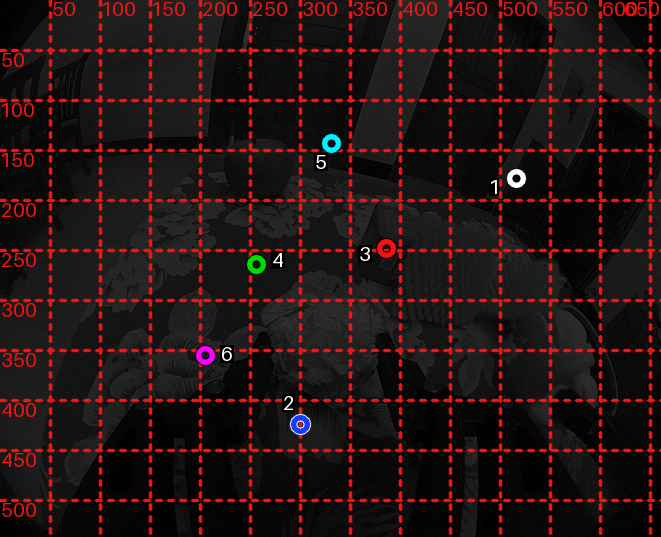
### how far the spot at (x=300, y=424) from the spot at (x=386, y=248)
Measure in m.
0.132

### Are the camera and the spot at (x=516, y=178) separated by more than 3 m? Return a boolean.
False

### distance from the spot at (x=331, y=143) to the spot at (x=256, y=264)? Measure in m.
1.809

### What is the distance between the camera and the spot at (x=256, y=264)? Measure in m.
0.189

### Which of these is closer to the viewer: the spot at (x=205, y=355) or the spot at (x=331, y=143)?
spot at (x=205, y=355)

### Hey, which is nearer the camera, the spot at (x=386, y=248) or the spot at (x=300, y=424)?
spot at (x=300, y=424)

